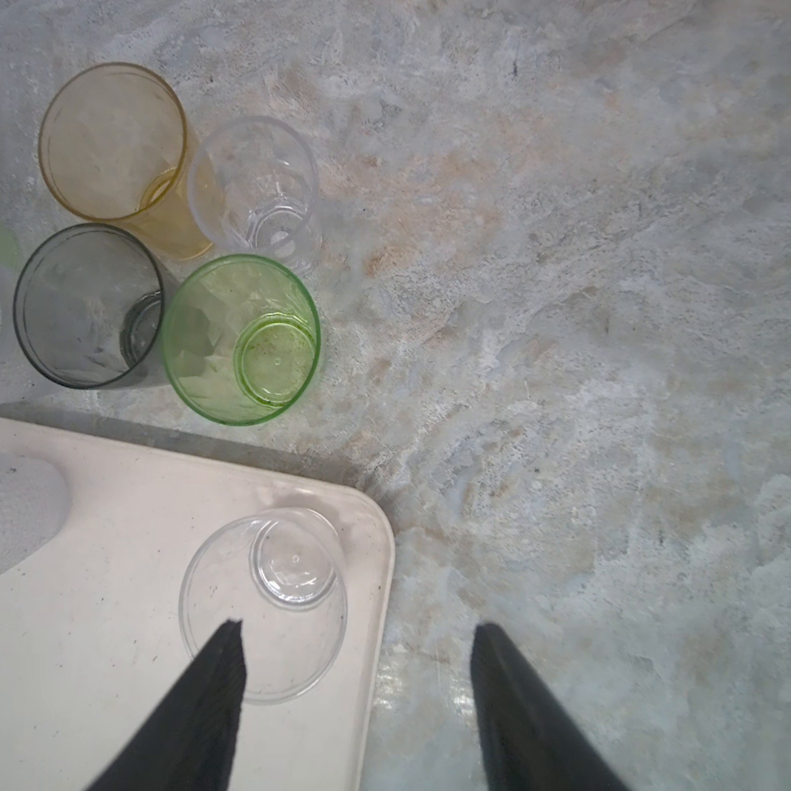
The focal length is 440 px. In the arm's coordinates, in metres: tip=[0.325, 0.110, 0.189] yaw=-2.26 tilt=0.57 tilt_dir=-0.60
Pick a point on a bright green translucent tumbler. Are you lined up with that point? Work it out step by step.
Bright green translucent tumbler: pixel (244, 344)
Going straight down, the gripper lands at: (372, 517)
Error right in the picture ≈ -0.079 m
Error up in the picture ≈ 0.099 m
Picture right, in the arm's axes = (cos(yaw), sin(yaw)) = (cos(-2.26), sin(-2.26)) = (-0.636, -0.772)
Picture up, in the arm's axes = (-sin(yaw), cos(yaw)) = (0.772, -0.636)
Move = error right × picture right + error up × picture up = -0.079 × (-0.636, -0.772) + 0.099 × (0.772, -0.636) = (0.127, -0.002) m
Target = tip + move = (0.325, 0.110) + (0.127, -0.002) = (0.452, 0.108) m
Distance to move = √(0.127² + (-0.002)²) = 0.127 m
Lined up (within 0.02 m)? 0.127 ≥ 0.02, so no
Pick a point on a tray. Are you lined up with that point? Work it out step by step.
Tray: pixel (7, 693)
Going straight down, the gripper lands at: (372, 517)
Error right in the picture ≈ -0.227 m
Error up in the picture ≈ -0.102 m
Picture right, in the arm's axes = (cos(yaw), sin(yaw)) = (cos(-2.26), sin(-2.26)) = (-0.636, -0.772)
Picture up, in the arm's axes = (-sin(yaw), cos(yaw)) = (0.772, -0.636)
Move = error right × picture right + error up × picture up = -0.227 × (-0.636, -0.772) + (-0.102) × (0.772, -0.636) = (0.066, 0.240) m
Target = tip + move = (0.325, 0.110) + (0.066, 0.240) = (0.391, 0.350) m
Distance to move = √(0.066² + 0.240²) = 0.249 m
Lined up (within 0.02 m)? 0.249 ≥ 0.02, so no
